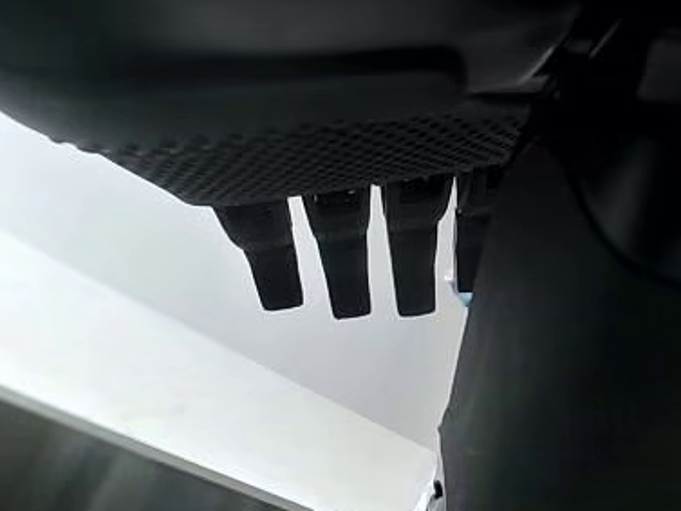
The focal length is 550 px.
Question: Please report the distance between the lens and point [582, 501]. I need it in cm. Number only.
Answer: 6.2

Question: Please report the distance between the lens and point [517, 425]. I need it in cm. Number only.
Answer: 6.5

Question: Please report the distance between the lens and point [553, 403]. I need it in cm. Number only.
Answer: 6.0

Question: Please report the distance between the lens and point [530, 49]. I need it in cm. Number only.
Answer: 5.5

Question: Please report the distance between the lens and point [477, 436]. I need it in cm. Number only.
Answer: 7.4

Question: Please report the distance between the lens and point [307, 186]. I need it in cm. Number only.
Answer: 8.5

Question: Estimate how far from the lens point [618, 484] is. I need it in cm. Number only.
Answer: 6.0

